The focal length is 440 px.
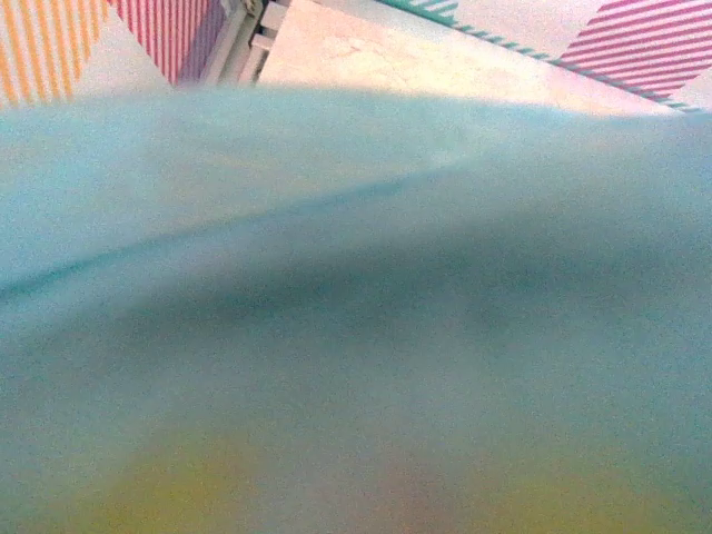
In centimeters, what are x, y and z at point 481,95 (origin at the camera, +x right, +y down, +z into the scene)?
(9.7, -12.8, 32.0)

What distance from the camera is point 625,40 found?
0.972 ft

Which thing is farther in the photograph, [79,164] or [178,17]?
[178,17]

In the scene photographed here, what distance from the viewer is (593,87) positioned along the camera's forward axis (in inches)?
13.03

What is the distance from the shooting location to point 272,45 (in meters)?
0.335

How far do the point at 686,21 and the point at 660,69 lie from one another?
0.044 meters

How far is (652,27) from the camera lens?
0.919 feet

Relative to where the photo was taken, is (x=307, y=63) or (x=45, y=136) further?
(x=307, y=63)

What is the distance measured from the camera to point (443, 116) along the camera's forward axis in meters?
0.313

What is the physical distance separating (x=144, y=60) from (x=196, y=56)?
0.067m

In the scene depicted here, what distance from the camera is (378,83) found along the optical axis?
0.321m

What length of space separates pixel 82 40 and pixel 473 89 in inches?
9.90

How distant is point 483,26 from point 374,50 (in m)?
0.087

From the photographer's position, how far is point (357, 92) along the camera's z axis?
32.1 cm

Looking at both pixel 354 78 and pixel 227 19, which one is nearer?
pixel 354 78

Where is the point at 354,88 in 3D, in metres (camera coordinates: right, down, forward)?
(0.003, -0.133, 0.321)

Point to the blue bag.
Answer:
(356, 278)

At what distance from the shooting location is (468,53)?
0.324 meters
